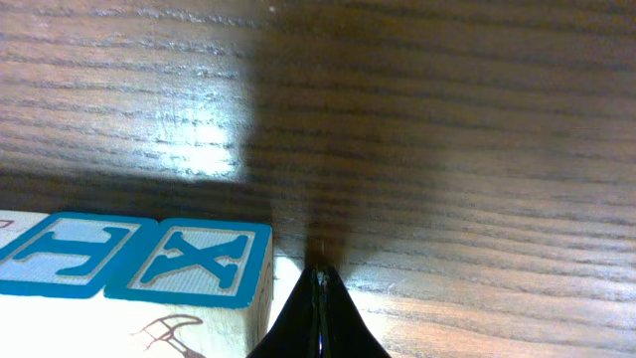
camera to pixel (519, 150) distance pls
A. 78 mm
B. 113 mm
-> A
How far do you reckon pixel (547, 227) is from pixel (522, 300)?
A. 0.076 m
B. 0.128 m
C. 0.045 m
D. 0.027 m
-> D
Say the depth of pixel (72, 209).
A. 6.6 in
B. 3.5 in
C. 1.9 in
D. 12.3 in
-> B
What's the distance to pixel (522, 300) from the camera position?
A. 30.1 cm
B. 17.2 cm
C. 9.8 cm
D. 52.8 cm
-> C
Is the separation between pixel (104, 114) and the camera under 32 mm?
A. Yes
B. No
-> B
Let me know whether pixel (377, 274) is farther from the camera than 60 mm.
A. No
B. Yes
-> B
